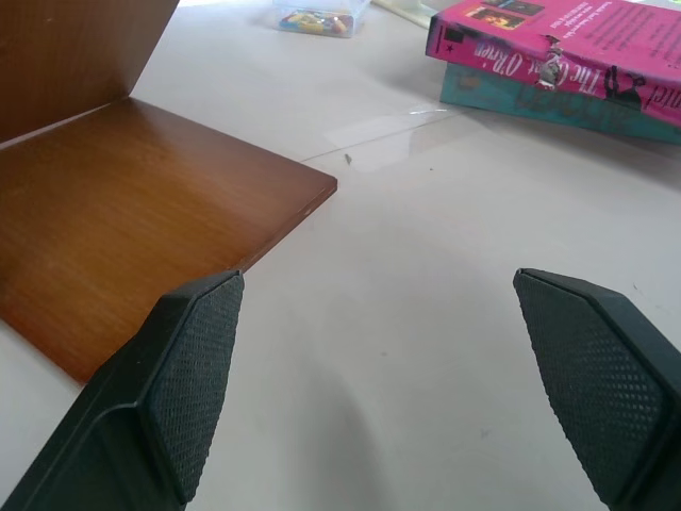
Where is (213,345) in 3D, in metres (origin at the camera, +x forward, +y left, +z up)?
(0.080, 0.025, -0.017)

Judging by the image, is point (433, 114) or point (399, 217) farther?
point (433, 114)

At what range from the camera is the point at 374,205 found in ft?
0.74

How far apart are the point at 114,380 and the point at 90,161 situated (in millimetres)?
212

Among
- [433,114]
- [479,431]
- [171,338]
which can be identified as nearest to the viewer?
[171,338]

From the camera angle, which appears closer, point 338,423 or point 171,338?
point 171,338

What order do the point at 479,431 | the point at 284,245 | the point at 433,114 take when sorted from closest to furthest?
the point at 479,431, the point at 284,245, the point at 433,114

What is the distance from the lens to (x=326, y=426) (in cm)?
13.8

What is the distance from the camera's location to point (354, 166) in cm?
25.1

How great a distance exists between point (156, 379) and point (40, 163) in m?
0.23

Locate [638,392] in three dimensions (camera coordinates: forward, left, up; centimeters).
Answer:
(6.2, -4.4, -2.0)

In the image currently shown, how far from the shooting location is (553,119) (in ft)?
1.02

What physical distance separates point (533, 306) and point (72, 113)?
0.994 feet

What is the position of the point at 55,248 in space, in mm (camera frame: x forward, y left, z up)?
(179, 124, 4)

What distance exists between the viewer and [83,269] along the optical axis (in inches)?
6.74

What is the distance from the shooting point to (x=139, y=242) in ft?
0.60

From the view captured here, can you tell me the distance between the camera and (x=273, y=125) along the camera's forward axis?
28.0cm

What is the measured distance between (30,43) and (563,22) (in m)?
0.34

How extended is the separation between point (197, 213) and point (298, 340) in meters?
0.09

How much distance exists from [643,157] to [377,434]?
276mm

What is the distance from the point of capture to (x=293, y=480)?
0.410 ft

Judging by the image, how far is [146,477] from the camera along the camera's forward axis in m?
0.06

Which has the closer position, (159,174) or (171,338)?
(171,338)
